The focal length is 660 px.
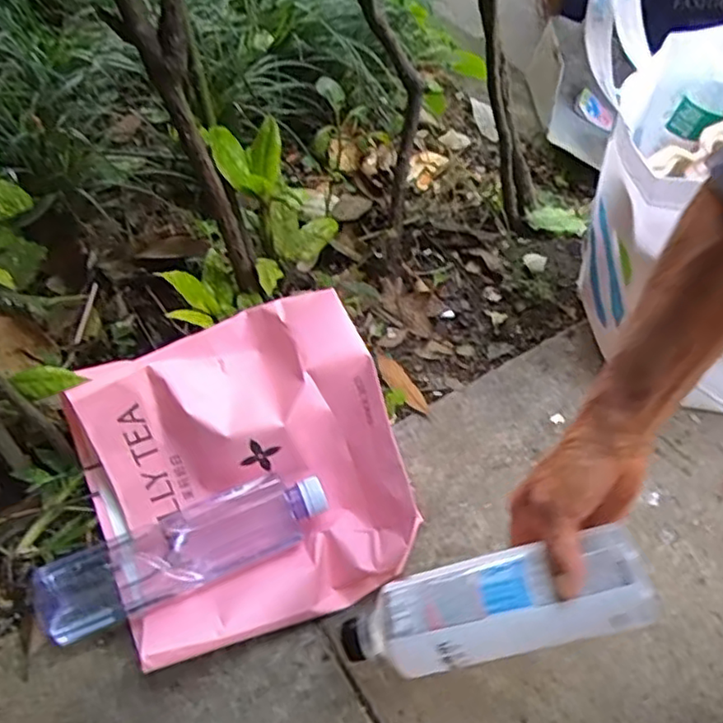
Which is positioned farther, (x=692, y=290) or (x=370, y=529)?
(x=370, y=529)

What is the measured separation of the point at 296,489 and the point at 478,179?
53.8cm

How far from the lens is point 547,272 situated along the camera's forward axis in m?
0.812

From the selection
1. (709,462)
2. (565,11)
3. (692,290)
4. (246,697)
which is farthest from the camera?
(565,11)

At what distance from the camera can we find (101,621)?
515 millimetres

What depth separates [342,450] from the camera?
1.895 feet

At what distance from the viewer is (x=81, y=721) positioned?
1.624ft

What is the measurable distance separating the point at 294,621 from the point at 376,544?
0.296ft

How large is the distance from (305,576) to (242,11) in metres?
0.781

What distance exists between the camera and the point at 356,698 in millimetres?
516

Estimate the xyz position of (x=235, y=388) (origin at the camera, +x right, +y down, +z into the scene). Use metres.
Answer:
(-0.110, 0.024, 0.576)

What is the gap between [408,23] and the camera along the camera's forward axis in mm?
880

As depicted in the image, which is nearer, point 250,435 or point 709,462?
point 250,435

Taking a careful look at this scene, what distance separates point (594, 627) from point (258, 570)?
26.5cm

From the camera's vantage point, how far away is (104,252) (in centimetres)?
73.9

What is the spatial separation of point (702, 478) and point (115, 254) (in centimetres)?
66.2

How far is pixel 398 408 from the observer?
674mm

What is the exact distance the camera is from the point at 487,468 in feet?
2.110

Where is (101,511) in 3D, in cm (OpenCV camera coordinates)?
(-22.8, 13.2, 57.5)

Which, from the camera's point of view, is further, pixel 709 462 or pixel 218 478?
pixel 709 462

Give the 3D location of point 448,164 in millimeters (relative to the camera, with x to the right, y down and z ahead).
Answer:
(121, -274, 911)

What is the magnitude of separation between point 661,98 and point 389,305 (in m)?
0.355

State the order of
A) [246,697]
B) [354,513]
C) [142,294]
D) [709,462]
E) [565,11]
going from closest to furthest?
[246,697], [354,513], [709,462], [142,294], [565,11]
